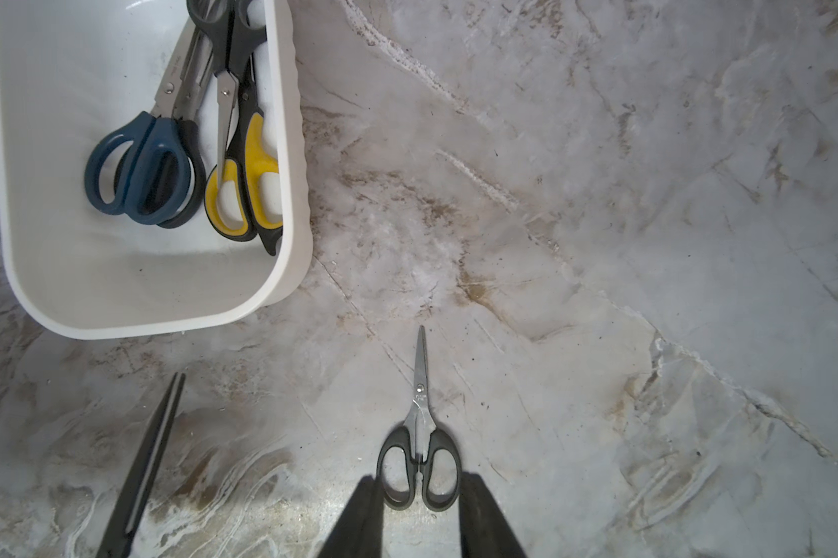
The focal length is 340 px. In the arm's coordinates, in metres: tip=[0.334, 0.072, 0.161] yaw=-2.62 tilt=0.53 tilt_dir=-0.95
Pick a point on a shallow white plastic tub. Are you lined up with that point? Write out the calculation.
Shallow white plastic tub: pixel (105, 277)
Going straight down, the gripper lands at: (435, 390)
Error right in the picture ≈ -0.226 m
Error up in the picture ≈ 0.071 m
Picture right, in the arm's axes = (cos(yaw), sin(yaw)) = (cos(-2.62), sin(-2.62)) = (-0.867, -0.498)
Picture up, in the arm's axes = (-sin(yaw), cos(yaw)) = (0.498, -0.867)
Move = error right × picture right + error up × picture up = -0.226 × (-0.867, -0.498) + 0.071 × (0.498, -0.867) = (0.231, 0.051) m
Target = tip + move = (0.334, 0.072) + (0.231, 0.051) = (0.565, 0.123) m
Distance to move = √(0.231² + 0.051²) = 0.237 m
Lined up (within 0.02 m)? 0.237 ≥ 0.02, so no
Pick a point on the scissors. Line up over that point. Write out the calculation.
Scissors: pixel (417, 436)
Going straight down, the gripper lands at: (435, 390)
Error right in the picture ≈ -0.012 m
Error up in the picture ≈ -0.030 m
Picture right, in the arm's axes = (cos(yaw), sin(yaw)) = (cos(-2.62), sin(-2.62)) = (-0.867, -0.498)
Picture up, in the arm's axes = (-sin(yaw), cos(yaw)) = (0.498, -0.867)
Move = error right × picture right + error up × picture up = -0.012 × (-0.867, -0.498) + (-0.030) × (0.498, -0.867) = (-0.005, 0.032) m
Target = tip + move = (0.334, 0.072) + (-0.005, 0.032) = (0.329, 0.104) m
Distance to move = √((-0.005)² + 0.032²) = 0.032 m
Lined up already (within 0.02 m)? 0.032 ≥ 0.02, so no
